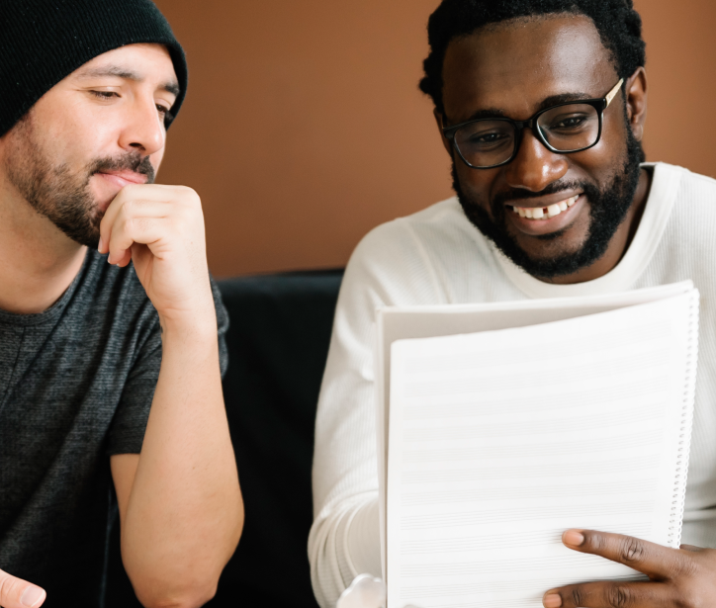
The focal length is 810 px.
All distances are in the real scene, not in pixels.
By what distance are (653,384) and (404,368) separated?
248 millimetres

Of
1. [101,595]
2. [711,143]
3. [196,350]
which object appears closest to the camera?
[196,350]

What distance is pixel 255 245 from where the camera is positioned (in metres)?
2.03

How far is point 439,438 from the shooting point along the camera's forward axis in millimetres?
731

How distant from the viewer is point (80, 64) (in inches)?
46.7

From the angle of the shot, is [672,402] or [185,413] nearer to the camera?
[672,402]

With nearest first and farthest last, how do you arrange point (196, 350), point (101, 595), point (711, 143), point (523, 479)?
point (523, 479)
point (196, 350)
point (101, 595)
point (711, 143)

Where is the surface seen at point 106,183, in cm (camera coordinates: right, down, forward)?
(-38, -18, 120)

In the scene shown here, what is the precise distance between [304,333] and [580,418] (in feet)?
3.19

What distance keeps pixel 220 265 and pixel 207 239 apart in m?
0.07

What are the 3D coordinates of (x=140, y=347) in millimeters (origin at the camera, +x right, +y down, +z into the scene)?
(-356, 71, 1320)

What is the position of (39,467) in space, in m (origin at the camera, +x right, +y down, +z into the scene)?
(-0.51, 0.26, 1.27)

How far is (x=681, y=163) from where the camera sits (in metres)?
1.82

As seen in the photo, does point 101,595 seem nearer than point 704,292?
No

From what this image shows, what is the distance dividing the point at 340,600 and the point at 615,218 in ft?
2.52

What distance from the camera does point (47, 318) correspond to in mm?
1256

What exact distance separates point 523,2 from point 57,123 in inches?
27.5

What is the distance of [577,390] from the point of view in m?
0.75

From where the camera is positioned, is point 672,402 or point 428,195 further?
point 428,195

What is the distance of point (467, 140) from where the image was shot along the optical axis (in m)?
1.16

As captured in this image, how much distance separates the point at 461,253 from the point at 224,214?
0.87m

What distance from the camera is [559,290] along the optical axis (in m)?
1.23

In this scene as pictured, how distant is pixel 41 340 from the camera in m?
1.26
